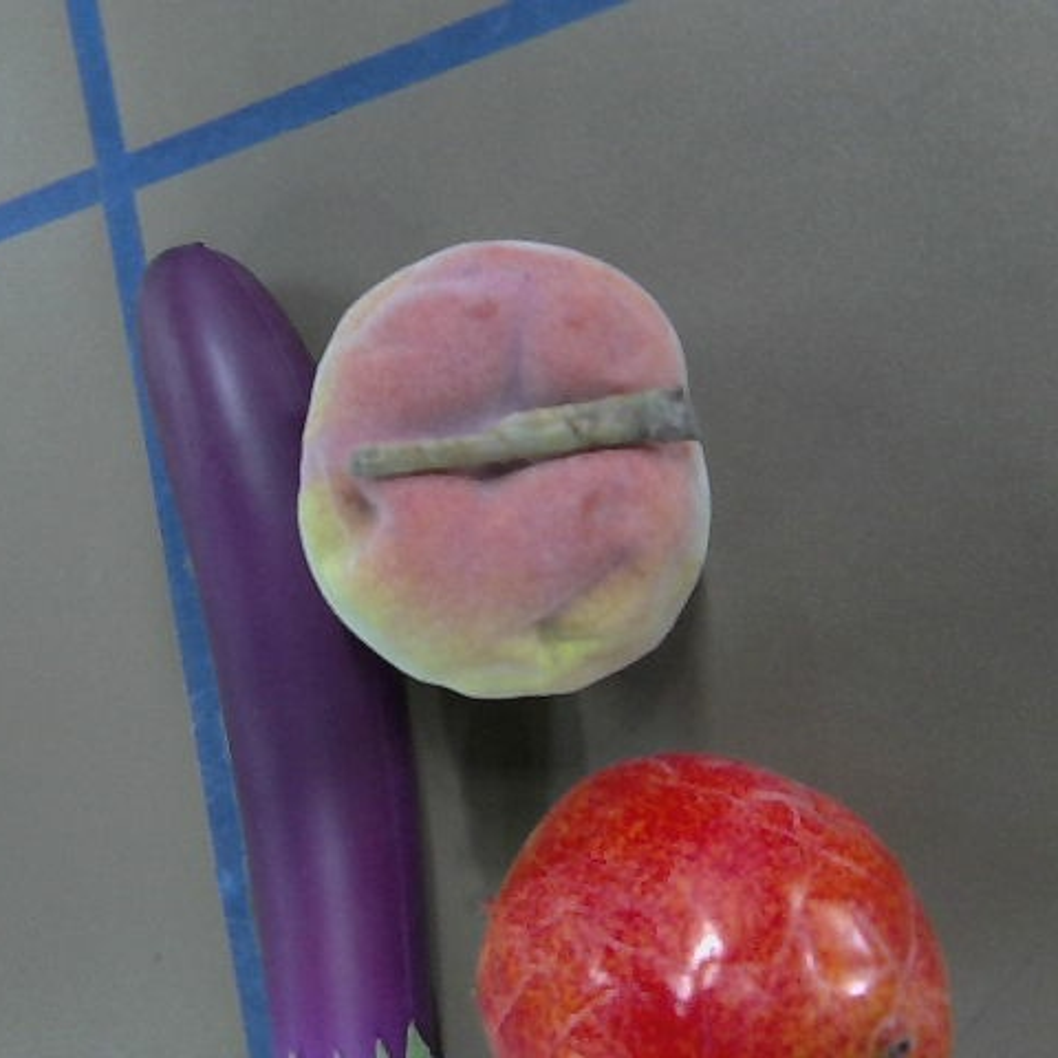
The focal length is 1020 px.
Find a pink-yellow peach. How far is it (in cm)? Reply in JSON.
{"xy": [525, 578], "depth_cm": 16.1}
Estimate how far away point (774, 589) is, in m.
0.21
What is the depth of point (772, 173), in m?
0.21
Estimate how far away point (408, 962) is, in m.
0.22
